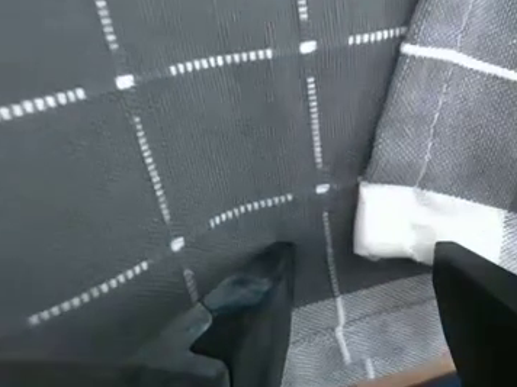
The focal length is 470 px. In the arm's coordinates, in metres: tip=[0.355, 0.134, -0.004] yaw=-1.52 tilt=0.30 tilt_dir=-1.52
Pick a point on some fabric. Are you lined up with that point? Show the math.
Fabric: pixel (129, 81)
Where the gripper would land: (359, 261)
Gap right in the picture ≈ -0.046 m
Gap up in the picture ≈ 0.044 m
Picture right, in the arm's axes = (cos(yaw), sin(yaw)) = (cos(-1.52), sin(-1.52)) = (0.051, -0.999)
Picture up, in the arm's axes = (-sin(yaw), cos(yaw)) = (0.999, 0.051)
Move = gap right × picture right + gap up × picture up = -0.046 × (0.051, -0.999) + 0.044 × (0.999, 0.051) = (0.042, 0.048) m
Goal = tip + move = (0.355, 0.134) + (0.042, 0.048) = (0.397, 0.182) m
Distance to move = √(0.042² + 0.048²) = 0.064 m
Lined up (within 0.02 m)? 0.064 ≥ 0.02, so no
